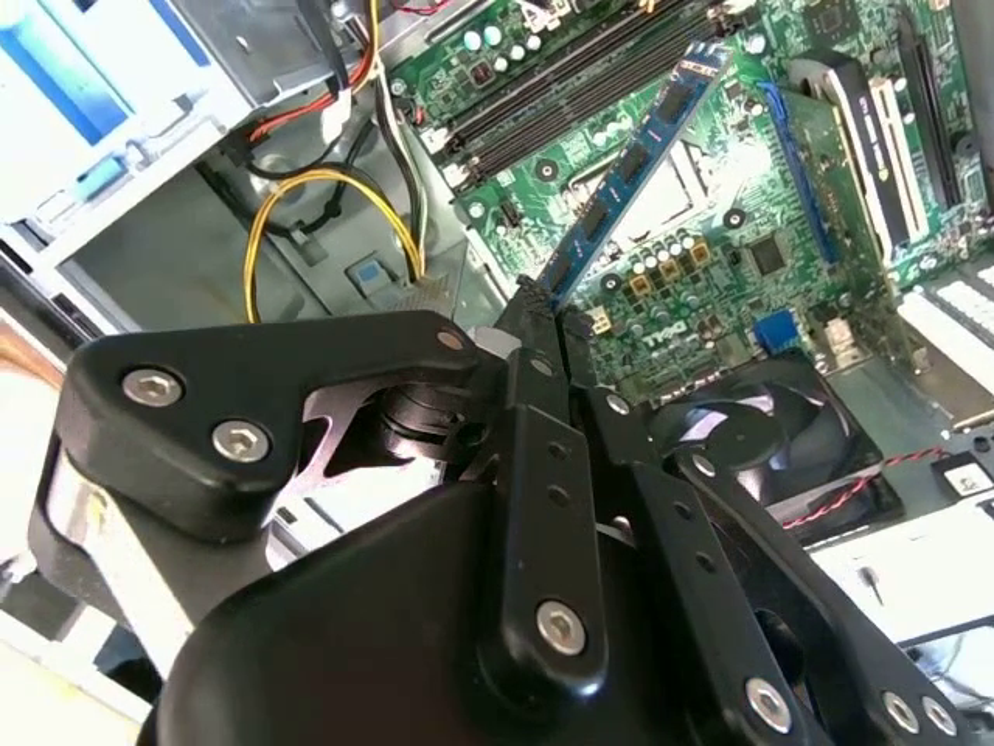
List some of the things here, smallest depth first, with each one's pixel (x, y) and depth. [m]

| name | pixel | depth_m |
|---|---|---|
| black cooling fan | [775, 425] | 0.286 |
| yellow cable | [261, 218] | 0.289 |
| green motherboard | [760, 212] | 0.330 |

